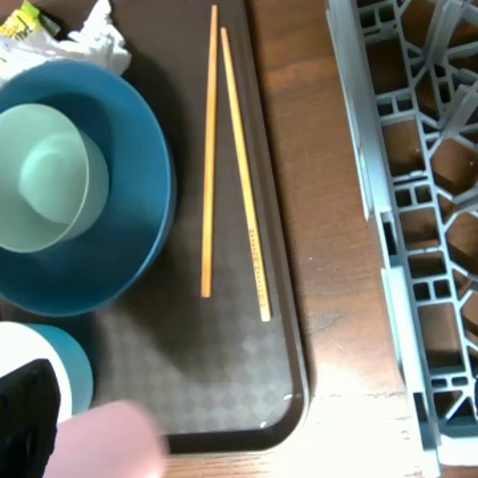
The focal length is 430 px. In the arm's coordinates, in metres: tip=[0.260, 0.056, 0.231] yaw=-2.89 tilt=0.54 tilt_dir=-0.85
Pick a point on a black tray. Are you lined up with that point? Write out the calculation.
Black tray: at (187, 356)
Spot straight below the gripper: (344, 298)
Error right in the image ≈ -0.128 m
Error up in the image ≈ -0.053 m
Image right, in the arm's axes = (cos(yaw), sin(yaw)) = (cos(-2.89), sin(-2.89)) = (-0.969, -0.249)
Image up, in the arm's axes = (-sin(yaw), cos(yaw)) = (0.249, -0.969)
Move = error right × image right + error up × image up = -0.128 × (-0.969, -0.249) + (-0.053) × (0.249, -0.969) = (0.111, 0.083) m
Goal = tip + move = (0.260, 0.056) + (0.111, 0.083) = (0.371, 0.139) m
Distance to move = √(0.111² + 0.083²) = 0.139 m
Lined up (within 0.02 m)? 0.139 ≥ 0.02, so no
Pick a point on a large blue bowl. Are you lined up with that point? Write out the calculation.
Large blue bowl: at (60, 280)
Spot straight below the gripper: (344, 298)
Error right in the image ≈ -0.242 m
Error up in the image ≈ 0.007 m
Image right, in the arm's axes = (cos(yaw), sin(yaw)) = (cos(-2.89), sin(-2.89)) = (-0.969, -0.249)
Image up, in the arm's axes = (-sin(yaw), cos(yaw)) = (0.249, -0.969)
Move = error right × image right + error up × image up = -0.242 × (-0.969, -0.249) + 0.007 × (0.249, -0.969) = (0.236, 0.053) m
Goal = tip + move = (0.260, 0.056) + (0.236, 0.053) = (0.496, 0.109) m
Distance to move = √(0.236² + 0.053²) = 0.242 m
Lined up (within 0.02 m)? 0.242 ≥ 0.02, so no
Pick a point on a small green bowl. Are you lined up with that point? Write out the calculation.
Small green bowl: at (36, 166)
Spot straight below the gripper: (344, 298)
Error right in the image ≈ -0.273 m
Error up in the image ≈ 0.109 m
Image right, in the arm's axes = (cos(yaw), sin(yaw)) = (cos(-2.89), sin(-2.89)) = (-0.969, -0.249)
Image up, in the arm's axes = (-sin(yaw), cos(yaw)) = (0.249, -0.969)
Move = error right × image right + error up × image up = -0.273 × (-0.969, -0.249) + 0.109 × (0.249, -0.969) = (0.292, -0.038) m
Goal = tip + move = (0.260, 0.056) + (0.292, -0.038) = (0.552, 0.018) m
Distance to move = √(0.292² + (-0.038)²) = 0.294 m
Lined up (within 0.02 m)? 0.294 ≥ 0.02, so no
